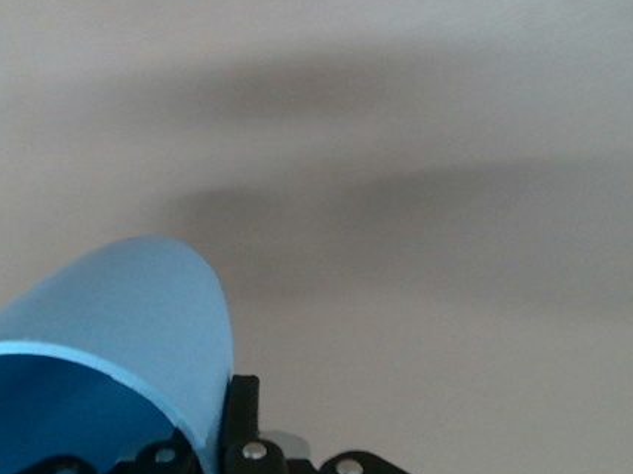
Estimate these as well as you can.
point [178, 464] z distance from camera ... 11.5 cm
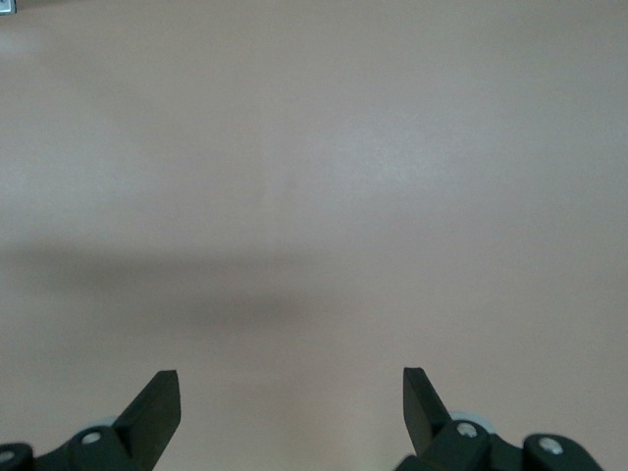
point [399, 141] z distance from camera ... 64.8 cm
